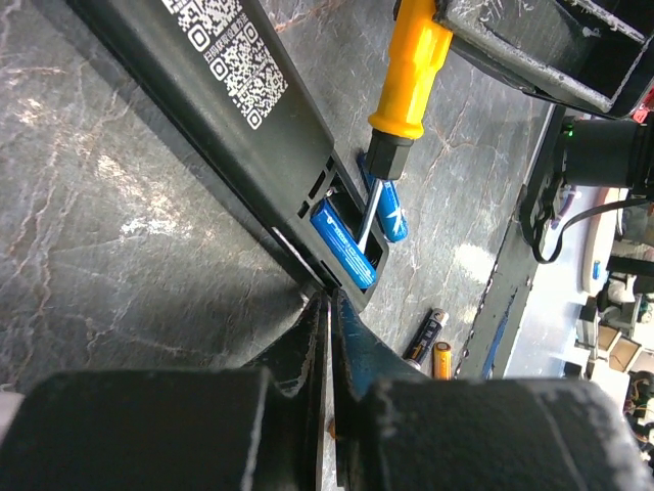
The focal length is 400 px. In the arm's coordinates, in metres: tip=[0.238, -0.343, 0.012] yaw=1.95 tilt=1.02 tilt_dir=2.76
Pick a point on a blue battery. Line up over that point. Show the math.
Blue battery: pixel (325, 220)
Where the gripper would land: (313, 294)
Gap right in the picture ≈ -0.008 m, after correcting for the viewing angle (in raw pixels, the point is right of the landing spot)
Gap up in the picture ≈ 0.031 m
Picture right, in the arm's axes = (cos(yaw), sin(yaw)) = (cos(1.95), sin(1.95)) = (-0.370, 0.929)
Picture up, in the arm's axes = (-sin(yaw), cos(yaw)) = (-0.929, -0.370)
Move = gap right × picture right + gap up × picture up = -0.008 × (-0.370, 0.929) + 0.031 × (-0.929, -0.370) = (-0.026, -0.019) m
Goal = tip + move = (0.238, -0.343) + (-0.026, -0.019) = (0.212, -0.362) m
Length of the move = √((-0.026)² + (-0.019)²) = 0.032 m
Lined up to begin with (within 0.02 m)? 0.032 ≥ 0.02, so no
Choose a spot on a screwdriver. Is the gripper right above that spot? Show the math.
Screwdriver: pixel (421, 41)
Where the gripper would land: (313, 294)
Gap right in the picture ≈ 0.005 m
Gap up in the picture ≈ 0.084 m
Picture right, in the arm's axes = (cos(yaw), sin(yaw)) = (cos(1.95), sin(1.95)) = (-0.370, 0.929)
Picture up, in the arm's axes = (-sin(yaw), cos(yaw)) = (-0.929, -0.370)
Move = gap right × picture right + gap up × picture up = 0.005 × (-0.370, 0.929) + 0.084 × (-0.929, -0.370) = (-0.080, -0.026) m
Goal = tip + move = (0.238, -0.343) + (-0.080, -0.026) = (0.158, -0.369) m
Length of the move = √((-0.080)² + (-0.026)²) = 0.084 m
Lined up (within 0.02 m)? 0.084 ≥ 0.02, so no
